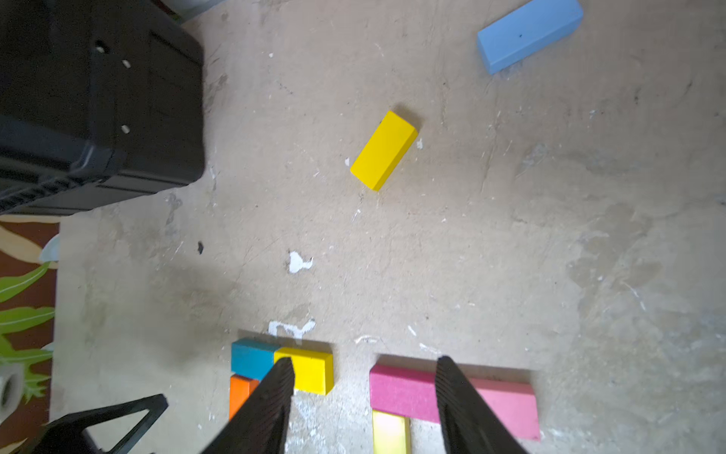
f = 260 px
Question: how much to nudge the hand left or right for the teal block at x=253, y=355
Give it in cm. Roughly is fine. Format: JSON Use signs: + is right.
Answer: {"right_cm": -11}

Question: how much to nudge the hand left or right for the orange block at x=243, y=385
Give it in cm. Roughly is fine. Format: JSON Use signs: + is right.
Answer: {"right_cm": -13}

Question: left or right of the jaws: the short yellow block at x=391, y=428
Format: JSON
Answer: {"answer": "right"}

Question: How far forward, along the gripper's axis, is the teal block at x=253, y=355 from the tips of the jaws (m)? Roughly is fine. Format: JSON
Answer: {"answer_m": 0.12}

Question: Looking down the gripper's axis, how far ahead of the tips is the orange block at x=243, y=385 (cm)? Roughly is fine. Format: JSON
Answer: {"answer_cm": 11}

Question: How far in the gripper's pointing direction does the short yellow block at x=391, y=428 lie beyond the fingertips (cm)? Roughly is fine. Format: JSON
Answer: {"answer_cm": 6}

